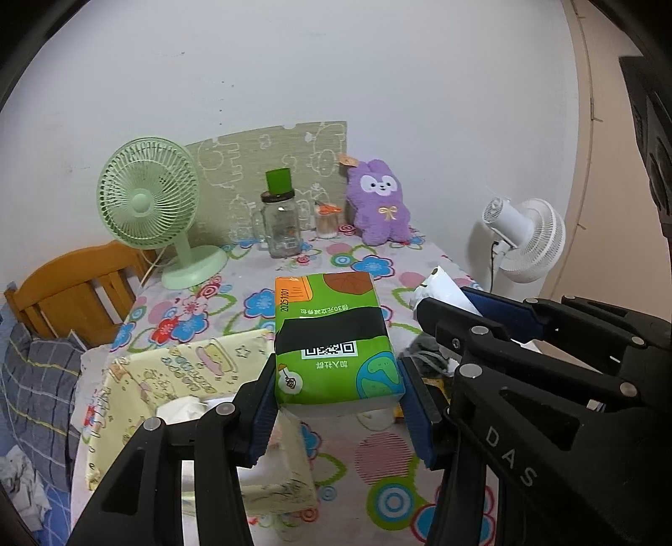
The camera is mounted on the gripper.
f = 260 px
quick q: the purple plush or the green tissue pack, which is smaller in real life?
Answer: green tissue pack
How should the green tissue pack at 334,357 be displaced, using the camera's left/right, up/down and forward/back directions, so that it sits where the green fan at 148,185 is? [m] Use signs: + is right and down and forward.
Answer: (-0.309, -0.203, +0.205)
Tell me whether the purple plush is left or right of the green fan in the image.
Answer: right
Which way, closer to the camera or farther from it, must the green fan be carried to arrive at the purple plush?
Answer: farther
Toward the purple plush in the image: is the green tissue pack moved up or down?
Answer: up
